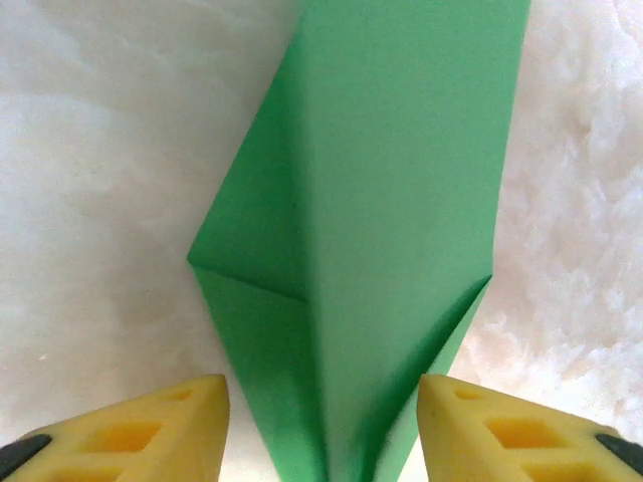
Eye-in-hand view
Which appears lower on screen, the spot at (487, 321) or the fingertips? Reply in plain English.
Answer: The fingertips are lower in the picture.
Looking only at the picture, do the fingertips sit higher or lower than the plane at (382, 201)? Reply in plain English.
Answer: The fingertips are lower in the picture.
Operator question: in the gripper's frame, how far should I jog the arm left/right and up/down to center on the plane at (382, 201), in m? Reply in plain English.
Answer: Move 0.016 meters right and 0.036 meters up.
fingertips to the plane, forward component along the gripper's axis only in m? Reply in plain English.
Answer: Approx. 0.036 meters.
